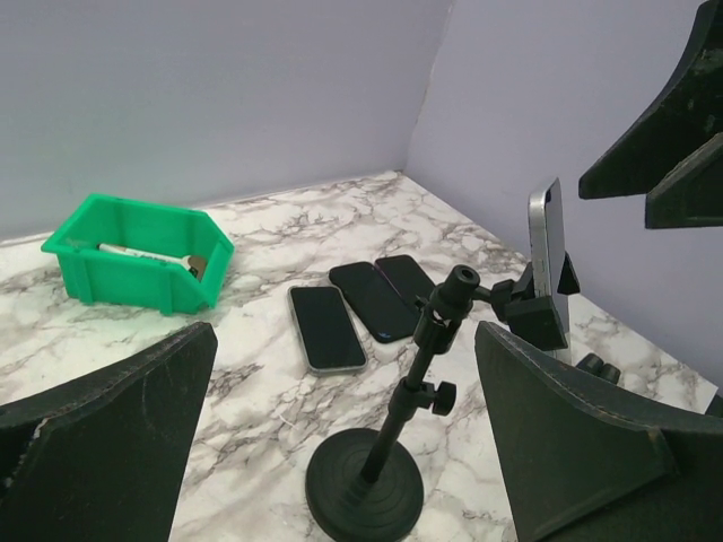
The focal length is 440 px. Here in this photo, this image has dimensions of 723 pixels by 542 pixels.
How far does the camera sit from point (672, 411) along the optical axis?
0.254 feet

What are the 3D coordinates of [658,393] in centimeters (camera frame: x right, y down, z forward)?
(41.2, 16.5, 61.6)

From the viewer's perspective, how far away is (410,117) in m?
0.956

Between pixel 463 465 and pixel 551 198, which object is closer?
pixel 551 198

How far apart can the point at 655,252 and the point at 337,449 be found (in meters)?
0.598

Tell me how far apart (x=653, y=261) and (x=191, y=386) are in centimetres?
77.6

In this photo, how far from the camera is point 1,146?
511 millimetres

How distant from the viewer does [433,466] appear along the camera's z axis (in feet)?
1.481

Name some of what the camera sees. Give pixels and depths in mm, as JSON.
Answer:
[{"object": "black phone stand", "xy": [404, 420], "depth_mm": 345}]

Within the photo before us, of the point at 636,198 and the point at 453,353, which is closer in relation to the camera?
the point at 453,353

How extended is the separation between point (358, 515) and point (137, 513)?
0.329 m

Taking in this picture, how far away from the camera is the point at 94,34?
1.656 ft

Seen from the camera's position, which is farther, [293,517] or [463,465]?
[463,465]

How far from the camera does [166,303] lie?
0.514 metres

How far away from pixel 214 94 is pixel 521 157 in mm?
546

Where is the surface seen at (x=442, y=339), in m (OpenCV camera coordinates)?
(0.050, 0.041, 0.289)

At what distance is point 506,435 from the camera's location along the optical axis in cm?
11.9

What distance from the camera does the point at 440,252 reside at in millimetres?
780
